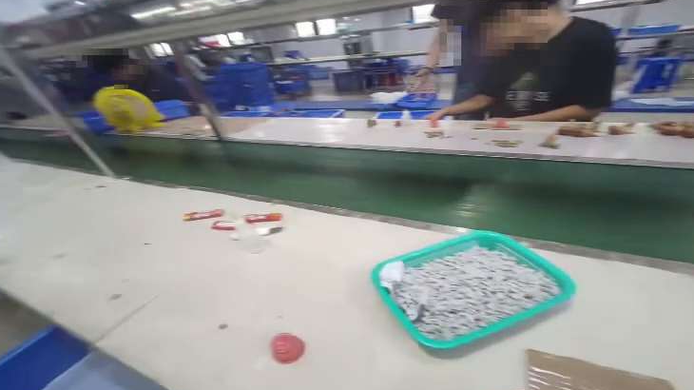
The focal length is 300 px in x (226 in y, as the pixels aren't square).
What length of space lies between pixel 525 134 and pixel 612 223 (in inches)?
31.69

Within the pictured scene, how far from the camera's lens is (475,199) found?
2.879 ft

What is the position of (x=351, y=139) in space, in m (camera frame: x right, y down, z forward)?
(0.022, -0.322, 1.310)

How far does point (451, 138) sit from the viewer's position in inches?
39.33

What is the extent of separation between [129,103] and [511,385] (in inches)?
80.35

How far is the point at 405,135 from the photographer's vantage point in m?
1.154

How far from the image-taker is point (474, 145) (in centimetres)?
94.0

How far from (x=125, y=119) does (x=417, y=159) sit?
1556 millimetres

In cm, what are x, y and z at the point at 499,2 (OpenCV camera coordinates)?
(52.7, -87.6, 103.5)

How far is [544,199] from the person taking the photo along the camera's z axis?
1.095m

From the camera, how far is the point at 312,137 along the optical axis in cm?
134.4

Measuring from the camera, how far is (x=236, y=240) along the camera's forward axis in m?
0.570

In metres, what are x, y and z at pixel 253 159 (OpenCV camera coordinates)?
(-0.381, -0.190, 1.240)

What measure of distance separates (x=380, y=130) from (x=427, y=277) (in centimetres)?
97.5

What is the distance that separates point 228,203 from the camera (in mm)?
725

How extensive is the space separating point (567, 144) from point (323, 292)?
33.60 inches

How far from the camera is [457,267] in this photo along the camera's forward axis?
0.408 m

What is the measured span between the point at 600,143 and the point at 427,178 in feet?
1.608
